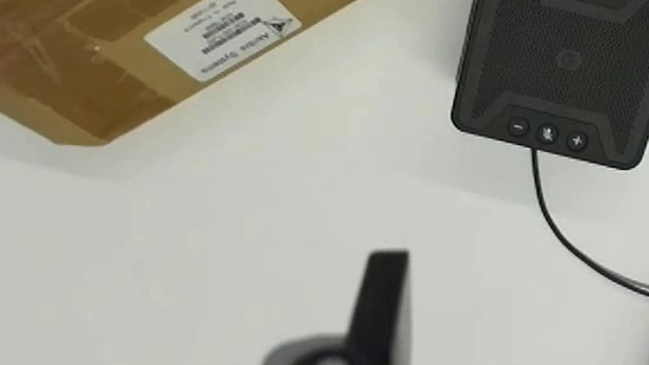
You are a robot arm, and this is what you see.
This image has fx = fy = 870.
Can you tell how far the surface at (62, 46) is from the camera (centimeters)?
51.9cm
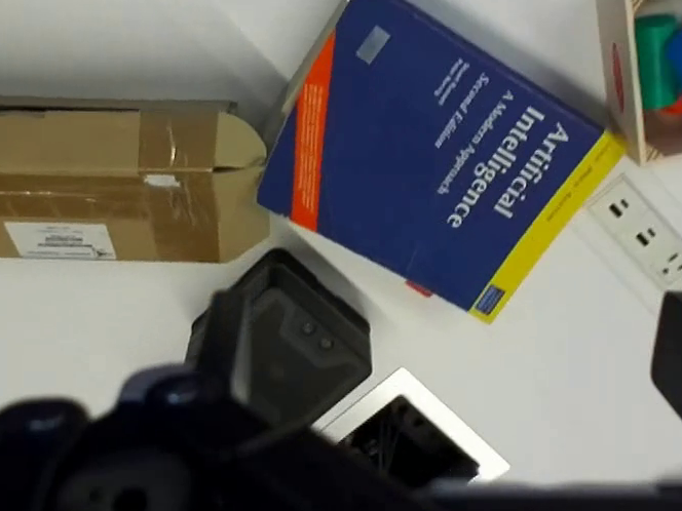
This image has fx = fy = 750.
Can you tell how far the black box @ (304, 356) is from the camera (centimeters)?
62.2cm
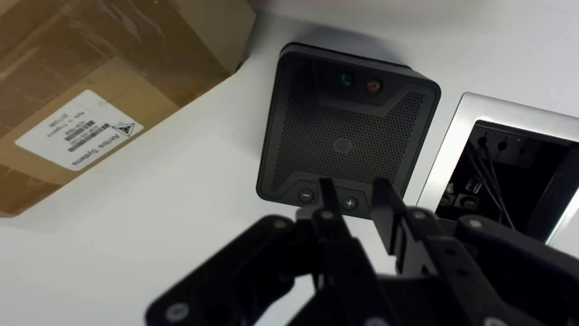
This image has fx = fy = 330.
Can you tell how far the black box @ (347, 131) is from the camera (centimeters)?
24.4cm
